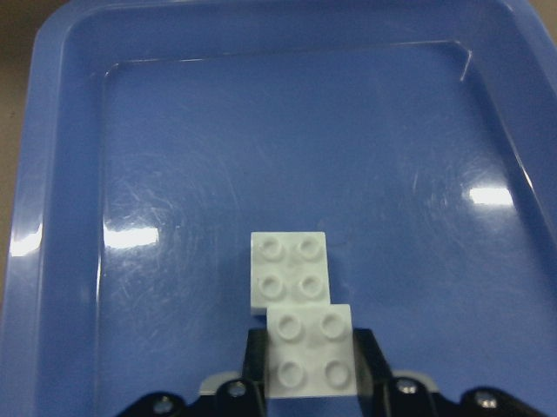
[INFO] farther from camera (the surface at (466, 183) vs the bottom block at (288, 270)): the surface at (466, 183)
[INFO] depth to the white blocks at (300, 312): 15.2 centimetres
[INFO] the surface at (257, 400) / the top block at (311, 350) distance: 4.2 centimetres
